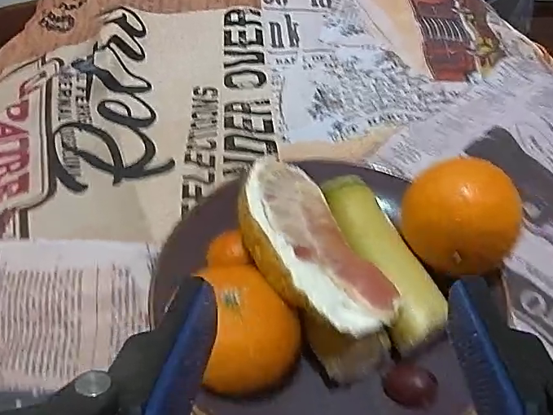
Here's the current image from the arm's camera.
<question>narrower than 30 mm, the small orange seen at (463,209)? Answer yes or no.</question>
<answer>No.</answer>
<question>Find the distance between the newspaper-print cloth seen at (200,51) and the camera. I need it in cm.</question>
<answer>Somewhere near 48.9 cm.</answer>
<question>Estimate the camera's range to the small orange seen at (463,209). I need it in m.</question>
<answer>0.244 m, roughly.</answer>
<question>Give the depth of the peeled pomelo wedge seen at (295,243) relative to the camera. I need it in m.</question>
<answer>About 0.224 m.</answer>
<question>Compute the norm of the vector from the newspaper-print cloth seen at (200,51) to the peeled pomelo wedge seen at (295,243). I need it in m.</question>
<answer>I get 0.325 m.</answer>
